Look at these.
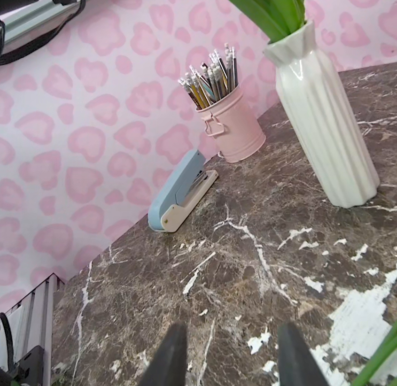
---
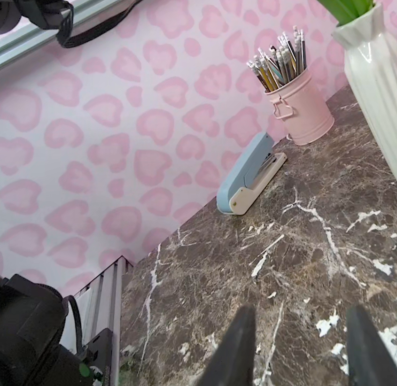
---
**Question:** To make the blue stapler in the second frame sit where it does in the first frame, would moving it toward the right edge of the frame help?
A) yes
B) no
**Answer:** B

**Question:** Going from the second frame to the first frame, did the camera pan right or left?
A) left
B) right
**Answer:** B

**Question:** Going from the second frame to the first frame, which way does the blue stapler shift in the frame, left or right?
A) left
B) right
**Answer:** A

